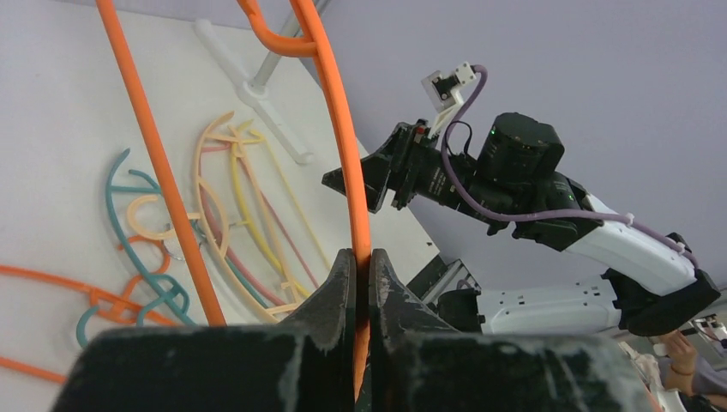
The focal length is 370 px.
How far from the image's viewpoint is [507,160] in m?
0.35

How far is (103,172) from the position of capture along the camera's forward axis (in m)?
0.47

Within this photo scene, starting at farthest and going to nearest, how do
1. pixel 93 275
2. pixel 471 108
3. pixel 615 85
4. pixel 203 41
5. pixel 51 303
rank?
pixel 471 108 > pixel 203 41 > pixel 615 85 > pixel 93 275 > pixel 51 303

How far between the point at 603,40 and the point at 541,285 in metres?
0.52

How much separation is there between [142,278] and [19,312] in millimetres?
108

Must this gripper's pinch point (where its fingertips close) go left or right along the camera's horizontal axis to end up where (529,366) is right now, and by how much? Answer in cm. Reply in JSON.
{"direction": "right", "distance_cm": 1.6}

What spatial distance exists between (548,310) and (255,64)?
29.45 inches

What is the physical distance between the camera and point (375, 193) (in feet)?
1.31

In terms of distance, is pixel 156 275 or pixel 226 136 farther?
pixel 226 136

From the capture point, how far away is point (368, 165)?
396 mm

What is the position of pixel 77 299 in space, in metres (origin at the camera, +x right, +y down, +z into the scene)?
(-0.307, 0.096, 0.385)

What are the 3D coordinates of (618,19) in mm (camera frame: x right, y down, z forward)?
(442, -334, 650)

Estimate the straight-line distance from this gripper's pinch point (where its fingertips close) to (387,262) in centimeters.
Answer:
2.9

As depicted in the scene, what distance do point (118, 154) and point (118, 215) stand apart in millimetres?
98

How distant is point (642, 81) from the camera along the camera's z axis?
0.66 metres

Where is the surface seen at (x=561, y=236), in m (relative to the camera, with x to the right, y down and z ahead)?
(0.206, 0.031, 0.395)

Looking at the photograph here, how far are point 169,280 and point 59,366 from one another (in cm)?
12.9

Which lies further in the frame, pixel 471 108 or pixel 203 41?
pixel 471 108

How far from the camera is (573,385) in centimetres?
3.1

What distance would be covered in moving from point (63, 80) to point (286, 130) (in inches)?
13.60

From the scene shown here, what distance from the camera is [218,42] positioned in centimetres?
74.4

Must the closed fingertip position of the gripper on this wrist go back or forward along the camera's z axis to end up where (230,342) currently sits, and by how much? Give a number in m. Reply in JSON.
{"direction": "back", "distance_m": 0.116}

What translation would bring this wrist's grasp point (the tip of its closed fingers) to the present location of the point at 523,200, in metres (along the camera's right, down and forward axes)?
(0.164, -0.026, 0.239)

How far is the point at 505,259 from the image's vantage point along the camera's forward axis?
0.87 metres

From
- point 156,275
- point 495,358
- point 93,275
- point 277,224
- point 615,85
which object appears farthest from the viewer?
point 615,85

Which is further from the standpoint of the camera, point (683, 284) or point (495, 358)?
point (683, 284)

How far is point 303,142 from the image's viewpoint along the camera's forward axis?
2.554 ft
